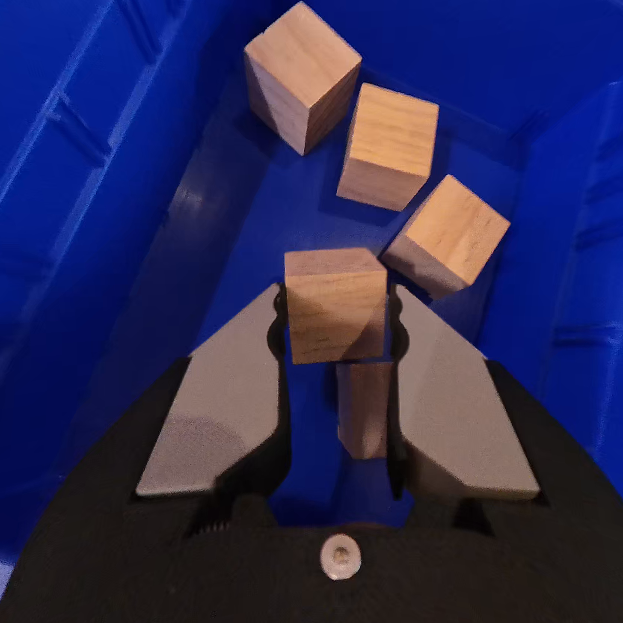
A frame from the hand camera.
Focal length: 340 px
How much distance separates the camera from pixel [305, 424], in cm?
About 17.6 cm.

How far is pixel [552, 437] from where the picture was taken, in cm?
Depth: 6.7 cm.

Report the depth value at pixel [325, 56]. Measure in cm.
Close to 16.2 cm.

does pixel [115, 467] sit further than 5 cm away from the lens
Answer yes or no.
Yes.

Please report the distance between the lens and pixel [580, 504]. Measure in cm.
Estimated at 5.5 cm.

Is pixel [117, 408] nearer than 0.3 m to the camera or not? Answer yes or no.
Yes.

